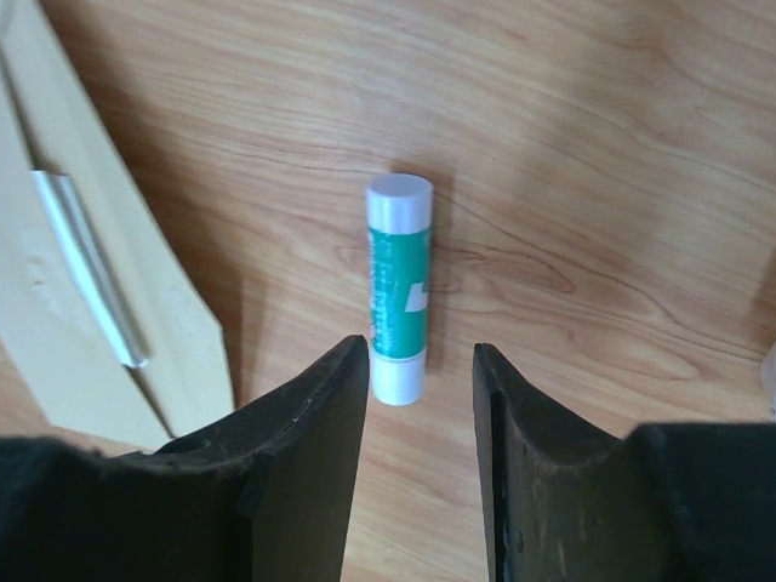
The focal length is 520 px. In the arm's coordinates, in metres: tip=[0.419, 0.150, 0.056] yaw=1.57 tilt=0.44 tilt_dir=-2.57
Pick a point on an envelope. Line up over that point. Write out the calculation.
Envelope: pixel (24, 154)
Going straight down, the gripper lands at: (449, 288)
Error right in the picture: about -0.169 m
Error up in the picture: about 0.038 m
Picture right, in the arm's axes = (cos(yaw), sin(yaw)) = (cos(1.57), sin(1.57)) = (0.001, 1.000)
Picture up, in the arm's axes = (-sin(yaw), cos(yaw)) = (-1.000, 0.001)
Move = error right * picture right + error up * picture up = -0.169 * (0.001, 1.000) + 0.038 * (-1.000, 0.001) = (-0.038, -0.169) m
Target = tip + move = (0.419, 0.150) + (-0.038, -0.169) = (0.381, -0.019) m
Distance to move = sqrt((-0.038)^2 + (-0.169)^2) = 0.173 m
Lined up before moving (within 0.02 m)? 0.173 >= 0.02, so no
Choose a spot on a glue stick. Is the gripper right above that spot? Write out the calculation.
Glue stick: pixel (399, 193)
Going straight down, the gripper lands at: (449, 288)
Error right in the picture: about -0.011 m
Error up in the picture: about 0.039 m
Picture right, in the arm's axes = (cos(yaw), sin(yaw)) = (cos(1.57), sin(1.57)) = (0.001, 1.000)
Picture up, in the arm's axes = (-sin(yaw), cos(yaw)) = (-1.000, 0.001)
Move = error right * picture right + error up * picture up = -0.011 * (0.001, 1.000) + 0.039 * (-1.000, 0.001) = (-0.039, -0.011) m
Target = tip + move = (0.419, 0.150) + (-0.039, -0.011) = (0.380, 0.139) m
Distance to move = sqrt((-0.039)^2 + (-0.011)^2) = 0.041 m
Lined up (within 0.02 m)? 0.041 >= 0.02, so no
